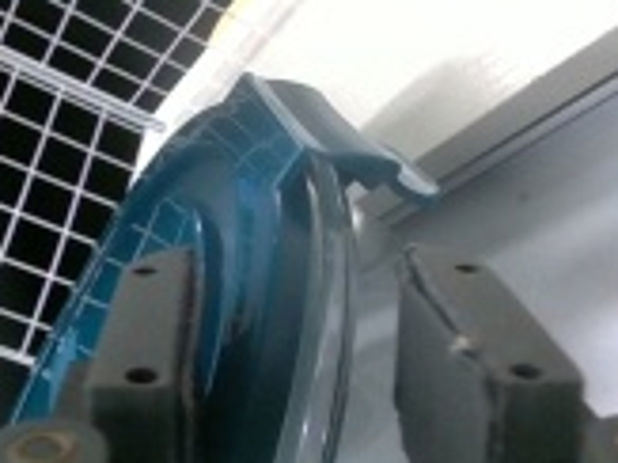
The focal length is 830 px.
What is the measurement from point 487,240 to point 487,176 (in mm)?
16

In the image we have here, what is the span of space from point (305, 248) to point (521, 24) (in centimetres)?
9.5

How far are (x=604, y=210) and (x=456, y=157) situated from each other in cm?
4.6

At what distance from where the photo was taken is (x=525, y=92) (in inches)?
6.83

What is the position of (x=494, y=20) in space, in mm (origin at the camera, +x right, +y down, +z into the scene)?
(42, -48, 196)

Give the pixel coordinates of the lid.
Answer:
(240,244)

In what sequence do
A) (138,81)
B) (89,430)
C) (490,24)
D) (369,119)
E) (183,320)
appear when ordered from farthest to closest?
1. (138,81)
2. (369,119)
3. (490,24)
4. (183,320)
5. (89,430)

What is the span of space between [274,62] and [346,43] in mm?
63

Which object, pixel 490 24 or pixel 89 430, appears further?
pixel 490 24

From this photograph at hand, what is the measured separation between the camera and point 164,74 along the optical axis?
0.45 m

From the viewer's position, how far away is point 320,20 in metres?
0.30

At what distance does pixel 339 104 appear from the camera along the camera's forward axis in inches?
10.05

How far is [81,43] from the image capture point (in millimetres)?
441

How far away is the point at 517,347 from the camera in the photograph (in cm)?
8.3

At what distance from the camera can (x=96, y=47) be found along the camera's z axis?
44.3cm

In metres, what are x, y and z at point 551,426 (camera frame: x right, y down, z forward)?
(0.022, 0.018, 0.077)

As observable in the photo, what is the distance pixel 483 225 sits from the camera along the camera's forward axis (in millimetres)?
181
